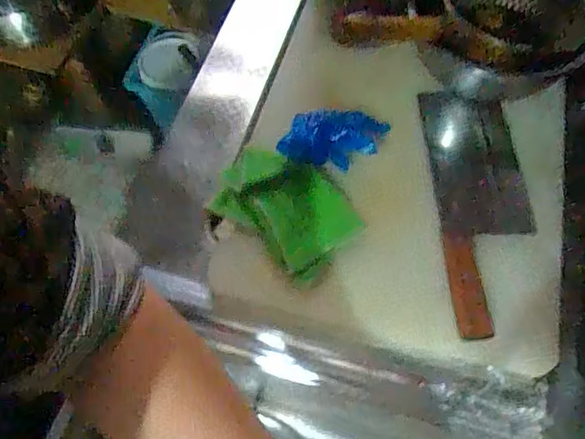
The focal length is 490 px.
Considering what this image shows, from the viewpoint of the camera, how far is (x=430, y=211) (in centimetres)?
54.1

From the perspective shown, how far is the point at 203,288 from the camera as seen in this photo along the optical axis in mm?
535

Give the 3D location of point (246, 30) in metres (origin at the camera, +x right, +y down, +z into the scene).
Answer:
(-0.108, -0.441, 1.131)

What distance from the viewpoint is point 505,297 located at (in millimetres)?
515

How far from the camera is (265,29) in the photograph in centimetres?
111.8

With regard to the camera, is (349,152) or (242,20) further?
(242,20)

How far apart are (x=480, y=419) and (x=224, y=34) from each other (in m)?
1.009

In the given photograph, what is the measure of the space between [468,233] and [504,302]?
0.264 feet

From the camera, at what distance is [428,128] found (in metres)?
0.652

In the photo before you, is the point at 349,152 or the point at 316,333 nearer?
the point at 316,333

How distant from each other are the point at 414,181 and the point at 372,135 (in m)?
0.073

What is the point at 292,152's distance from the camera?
22.02 inches

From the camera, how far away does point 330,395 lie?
1.709ft

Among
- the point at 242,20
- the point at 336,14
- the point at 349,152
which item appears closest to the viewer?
the point at 349,152

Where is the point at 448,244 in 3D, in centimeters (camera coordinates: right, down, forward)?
(16.8, 2.7, 53.1)

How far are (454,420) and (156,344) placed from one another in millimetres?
331

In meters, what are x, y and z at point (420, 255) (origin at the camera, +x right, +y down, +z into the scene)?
(0.137, 0.038, 0.528)

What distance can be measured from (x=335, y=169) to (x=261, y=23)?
2.159 ft

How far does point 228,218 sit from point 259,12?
658 millimetres

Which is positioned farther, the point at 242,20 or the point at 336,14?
the point at 242,20

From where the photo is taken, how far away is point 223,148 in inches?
24.62

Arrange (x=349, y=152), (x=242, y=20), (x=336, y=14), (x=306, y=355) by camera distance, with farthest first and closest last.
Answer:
(x=242, y=20)
(x=336, y=14)
(x=349, y=152)
(x=306, y=355)

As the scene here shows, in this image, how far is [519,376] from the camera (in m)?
0.486
